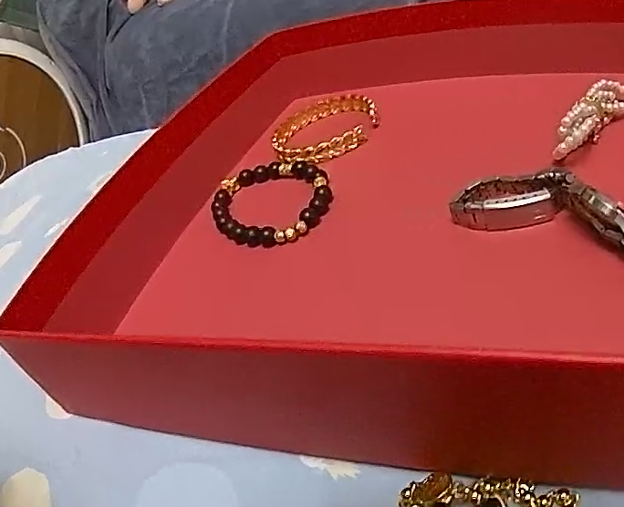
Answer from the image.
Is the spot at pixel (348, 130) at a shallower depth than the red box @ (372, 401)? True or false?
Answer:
false
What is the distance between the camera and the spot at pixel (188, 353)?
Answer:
5.2 inches
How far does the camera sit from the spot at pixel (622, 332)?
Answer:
5.6 inches
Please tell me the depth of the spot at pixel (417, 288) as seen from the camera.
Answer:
7.4 inches
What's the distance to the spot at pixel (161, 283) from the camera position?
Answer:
9.9 inches
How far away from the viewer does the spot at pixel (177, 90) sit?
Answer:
40.3 inches
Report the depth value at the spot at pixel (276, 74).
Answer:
13.5 inches
